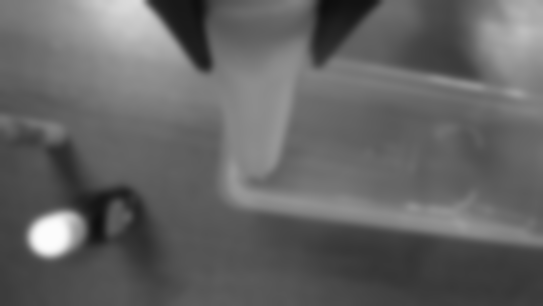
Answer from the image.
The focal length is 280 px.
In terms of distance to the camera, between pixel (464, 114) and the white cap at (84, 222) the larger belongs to pixel (464, 114).
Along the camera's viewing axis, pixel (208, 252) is 32 cm out.
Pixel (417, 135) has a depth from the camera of 34 cm.
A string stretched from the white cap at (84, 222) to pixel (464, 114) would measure 42 cm.
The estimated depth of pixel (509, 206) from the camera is 30 cm.
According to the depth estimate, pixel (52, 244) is 20 cm from the camera.
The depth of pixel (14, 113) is 31 cm.
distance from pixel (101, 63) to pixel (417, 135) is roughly 38 cm
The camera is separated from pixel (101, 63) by 31 cm.
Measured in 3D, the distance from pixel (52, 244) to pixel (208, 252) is 15 cm.
